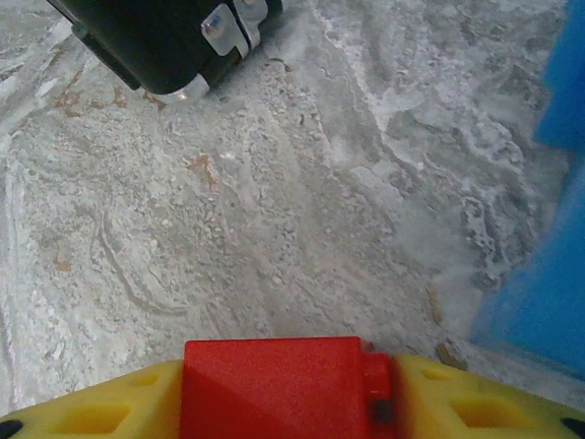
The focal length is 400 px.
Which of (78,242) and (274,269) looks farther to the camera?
(78,242)

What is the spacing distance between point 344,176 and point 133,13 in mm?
72

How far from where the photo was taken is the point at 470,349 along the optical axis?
9.9 centimetres

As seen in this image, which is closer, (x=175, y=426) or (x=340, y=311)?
(x=175, y=426)

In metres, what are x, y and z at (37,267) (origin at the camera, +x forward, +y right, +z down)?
(0.145, -0.095, 0.018)

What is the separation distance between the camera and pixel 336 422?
0.259ft

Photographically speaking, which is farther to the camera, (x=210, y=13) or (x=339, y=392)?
(x=210, y=13)

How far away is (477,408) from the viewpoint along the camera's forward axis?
0.071 metres

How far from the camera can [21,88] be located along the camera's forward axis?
18.0cm

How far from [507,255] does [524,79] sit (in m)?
0.054

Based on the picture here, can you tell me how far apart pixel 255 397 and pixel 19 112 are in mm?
170

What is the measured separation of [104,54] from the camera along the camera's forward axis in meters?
0.115

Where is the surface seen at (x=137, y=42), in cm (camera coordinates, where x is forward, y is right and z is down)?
(10.7, -4.2, -4.8)

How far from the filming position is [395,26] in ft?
0.448

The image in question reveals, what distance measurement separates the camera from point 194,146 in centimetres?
14.3

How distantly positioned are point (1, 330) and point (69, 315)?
3.0cm

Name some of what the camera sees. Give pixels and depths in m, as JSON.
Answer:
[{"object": "blue bin", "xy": [570, 269], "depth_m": 0.042}, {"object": "close red brick", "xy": [276, 400], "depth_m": 0.082}, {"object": "table", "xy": [266, 187], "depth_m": 0.130}]

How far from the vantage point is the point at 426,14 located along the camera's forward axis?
135mm
